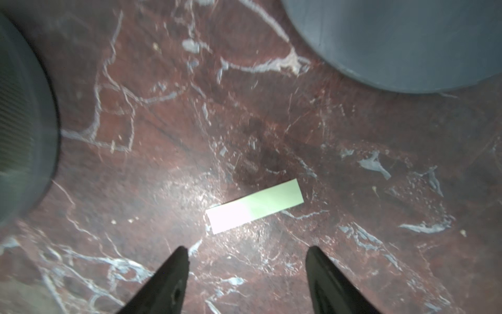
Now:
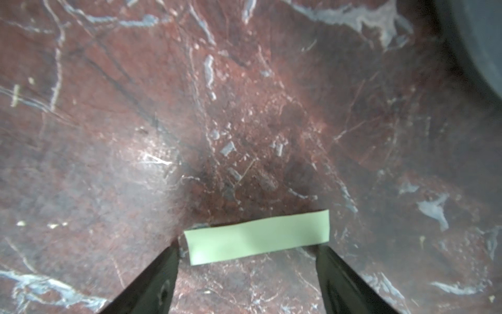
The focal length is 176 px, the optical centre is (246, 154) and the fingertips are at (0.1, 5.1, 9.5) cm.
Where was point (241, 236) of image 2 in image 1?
[242, 208]
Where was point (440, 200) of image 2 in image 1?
[374, 156]
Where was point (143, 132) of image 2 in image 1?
[175, 152]
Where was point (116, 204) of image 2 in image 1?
[165, 199]
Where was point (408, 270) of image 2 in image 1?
[375, 217]
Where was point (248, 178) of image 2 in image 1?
[238, 167]
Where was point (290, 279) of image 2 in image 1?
[285, 238]
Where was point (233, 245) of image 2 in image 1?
[238, 215]
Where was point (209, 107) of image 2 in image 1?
[208, 129]
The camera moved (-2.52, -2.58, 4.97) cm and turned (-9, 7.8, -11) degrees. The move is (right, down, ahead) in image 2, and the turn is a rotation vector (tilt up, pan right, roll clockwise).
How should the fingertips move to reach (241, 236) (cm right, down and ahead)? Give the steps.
In image 1: (242, 208)
Lens distortion: small
Without the rotation = (242, 208) rotated by (9, -7.8, 11) degrees = (211, 176)
Parallax in y = 176 - 236 = -60 px
Pixels from centre = 176 - 154 = 22 px
Depth = (focal length * move down - pixels from centre * move ahead) / parallax = (176 * (-2.58) - 22 * 4.97) / (-60) = (-454.08 - 109.34) / (-60) = -563.42 / (-60) = 9.4 cm
Right of the camera: about -0.3 cm
Down from the camera: about 4.1 cm
From the fingertips = (right, down, depth) - fingertips = (-0.3, 4.1, 9.4) - (0.1, 5.1, 9.5) = (-0.4, -1.0, -0.1) cm
Between the fingers? yes
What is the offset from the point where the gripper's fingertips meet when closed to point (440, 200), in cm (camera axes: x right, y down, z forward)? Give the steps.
In image 1: (374, 156)
Lens distortion: small
Without the rotation = (374, 156) rotated by (9, -7.8, 11) degrees = (341, 150)
Parallax in x = 341 - 440 = -99 px
Pixels from centre = 341 - 246 = 95 px
Depth = (focal length * move right - pixels from centre * move ahead) / parallax = (176 * (-2.52) - 95 * 4.97) / (-99) = (-443.52 - 472.15) / (-99) = -915.67 / (-99) = 9.2 cm
Right of the camera = (x - centre x) * depth / focal length = (440 - 246) * 9.2 / 176 = 10.1 cm
Down from the camera = (y - centre y) * depth / focal length = (200 - 154) * 9.2 / 176 = 2.4 cm
From the fingertips = (right, down, depth) - fingertips = (10.1, 2.4, 9.2) - (0.1, 5.1, 9.5) = (10.0, -2.7, -0.3) cm
Between the fingers? no
